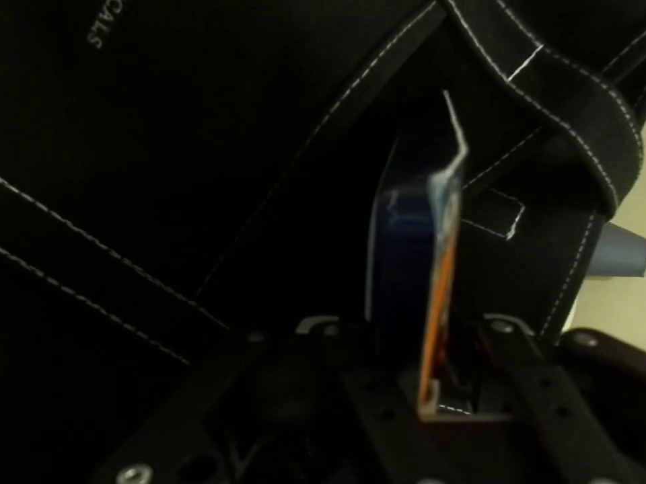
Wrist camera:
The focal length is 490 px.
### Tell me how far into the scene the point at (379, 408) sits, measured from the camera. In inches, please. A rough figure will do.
4 in.

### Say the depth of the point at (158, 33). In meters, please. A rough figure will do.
0.19 m.

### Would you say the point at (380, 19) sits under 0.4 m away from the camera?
Yes.

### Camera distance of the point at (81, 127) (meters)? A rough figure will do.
0.20 m.

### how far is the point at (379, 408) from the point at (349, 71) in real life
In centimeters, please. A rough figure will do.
15 cm.

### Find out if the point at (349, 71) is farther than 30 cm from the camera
No.

